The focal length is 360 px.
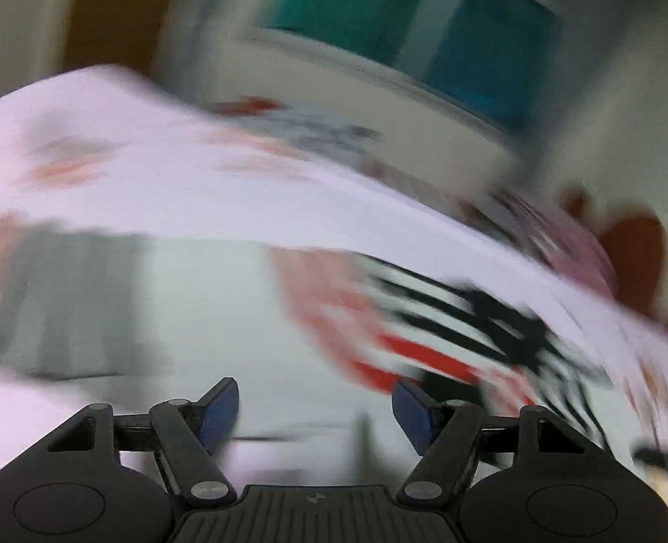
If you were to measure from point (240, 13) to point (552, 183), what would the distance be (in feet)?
6.380

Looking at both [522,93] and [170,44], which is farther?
[522,93]

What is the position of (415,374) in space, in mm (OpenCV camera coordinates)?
(60, 74, 253)

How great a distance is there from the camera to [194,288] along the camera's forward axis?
0.234 metres

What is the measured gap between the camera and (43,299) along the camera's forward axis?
16.5 centimetres

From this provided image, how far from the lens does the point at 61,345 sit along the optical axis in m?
0.152

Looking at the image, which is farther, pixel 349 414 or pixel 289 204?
pixel 289 204

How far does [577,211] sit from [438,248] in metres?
1.762

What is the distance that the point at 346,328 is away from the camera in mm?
262

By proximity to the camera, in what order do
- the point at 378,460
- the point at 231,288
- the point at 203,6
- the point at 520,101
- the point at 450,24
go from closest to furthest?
the point at 378,460
the point at 231,288
the point at 203,6
the point at 450,24
the point at 520,101

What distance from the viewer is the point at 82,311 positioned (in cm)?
17.6

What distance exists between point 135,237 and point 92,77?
16.67 inches

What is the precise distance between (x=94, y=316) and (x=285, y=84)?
1.763 metres

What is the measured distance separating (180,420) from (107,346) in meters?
0.117

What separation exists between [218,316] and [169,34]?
1910 mm

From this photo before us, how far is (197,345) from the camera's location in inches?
7.79

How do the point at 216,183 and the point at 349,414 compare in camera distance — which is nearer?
the point at 349,414

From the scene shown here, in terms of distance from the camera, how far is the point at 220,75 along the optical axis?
160.9 centimetres

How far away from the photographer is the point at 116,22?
1.354 m

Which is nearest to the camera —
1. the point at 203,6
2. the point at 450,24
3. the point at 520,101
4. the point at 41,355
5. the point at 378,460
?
the point at 41,355

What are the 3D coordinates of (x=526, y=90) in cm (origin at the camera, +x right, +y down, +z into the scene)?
(108.9, -103.5, 166.6)

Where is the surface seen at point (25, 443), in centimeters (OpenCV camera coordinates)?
(-14.1, 7.6, 10.6)

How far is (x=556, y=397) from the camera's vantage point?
30.6 centimetres
